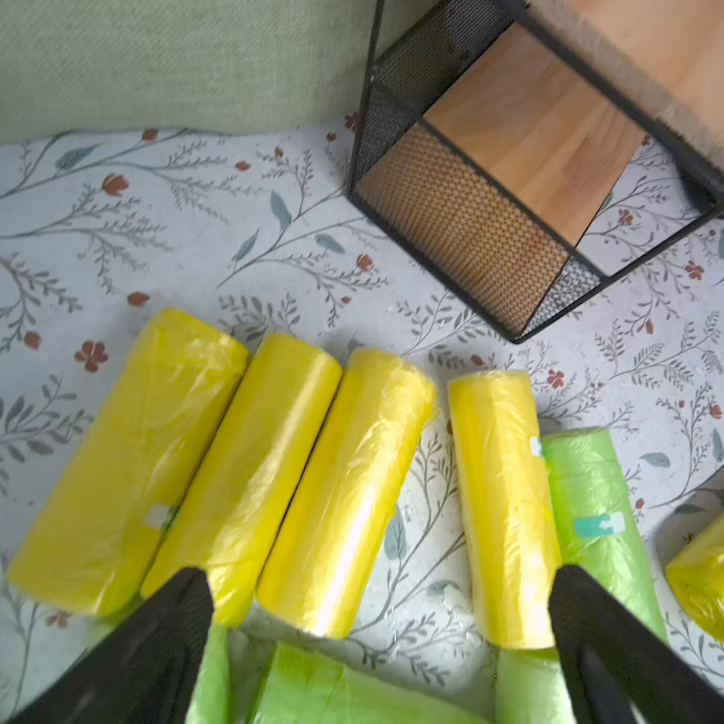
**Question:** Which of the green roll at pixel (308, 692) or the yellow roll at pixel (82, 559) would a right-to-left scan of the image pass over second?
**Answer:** the yellow roll

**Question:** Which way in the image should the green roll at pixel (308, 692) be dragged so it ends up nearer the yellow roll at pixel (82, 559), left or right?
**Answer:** left

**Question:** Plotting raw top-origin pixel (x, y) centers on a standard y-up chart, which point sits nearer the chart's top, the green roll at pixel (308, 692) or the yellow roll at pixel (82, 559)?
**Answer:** the green roll

